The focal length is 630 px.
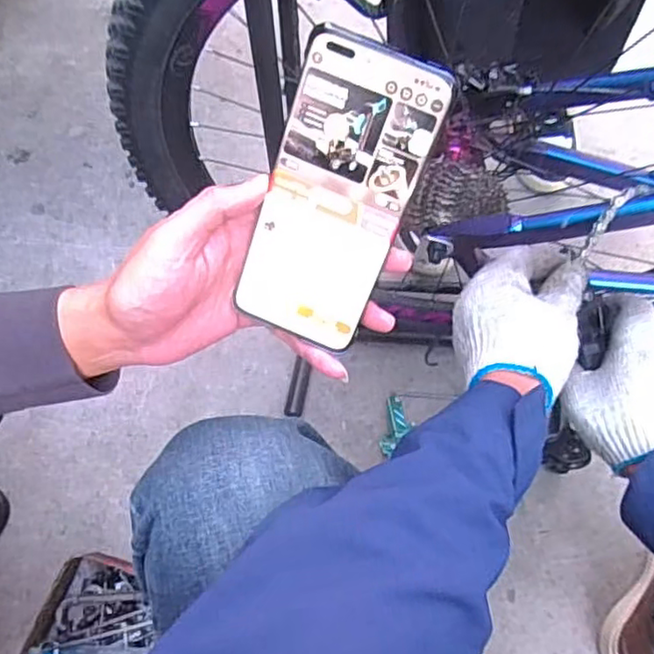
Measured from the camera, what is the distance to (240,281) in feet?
1.20

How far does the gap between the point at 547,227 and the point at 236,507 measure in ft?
1.15

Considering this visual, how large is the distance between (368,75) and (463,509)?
222 millimetres

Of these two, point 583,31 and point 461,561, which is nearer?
point 461,561

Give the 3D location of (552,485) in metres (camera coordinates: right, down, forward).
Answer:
(0.301, 0.211, 0.842)

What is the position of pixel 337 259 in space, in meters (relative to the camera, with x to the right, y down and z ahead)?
(0.006, -0.037, 0.346)

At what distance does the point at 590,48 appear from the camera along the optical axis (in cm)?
86.7

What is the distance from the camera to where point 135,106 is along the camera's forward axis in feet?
1.87

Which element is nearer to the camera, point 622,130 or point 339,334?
point 339,334

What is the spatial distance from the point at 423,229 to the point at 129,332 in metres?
0.34

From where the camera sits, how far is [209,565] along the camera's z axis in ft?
1.08

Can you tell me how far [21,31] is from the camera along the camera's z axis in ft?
3.51

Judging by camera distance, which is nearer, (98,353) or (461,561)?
(461,561)

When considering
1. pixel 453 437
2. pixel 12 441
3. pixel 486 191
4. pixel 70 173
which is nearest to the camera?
pixel 453 437

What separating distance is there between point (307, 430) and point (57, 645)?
0.54 metres

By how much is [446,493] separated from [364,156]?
177mm

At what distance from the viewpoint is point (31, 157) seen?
3.279ft

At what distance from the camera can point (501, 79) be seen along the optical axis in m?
0.56

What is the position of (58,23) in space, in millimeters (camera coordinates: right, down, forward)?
(-456, -515, 1072)

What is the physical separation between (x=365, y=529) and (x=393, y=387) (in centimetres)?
59.6

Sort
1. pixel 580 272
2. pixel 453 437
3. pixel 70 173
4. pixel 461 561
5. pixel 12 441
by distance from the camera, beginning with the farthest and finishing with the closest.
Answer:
pixel 70 173 > pixel 12 441 > pixel 580 272 > pixel 453 437 > pixel 461 561

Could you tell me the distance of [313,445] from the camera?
38.0 centimetres

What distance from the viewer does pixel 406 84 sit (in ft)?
0.98
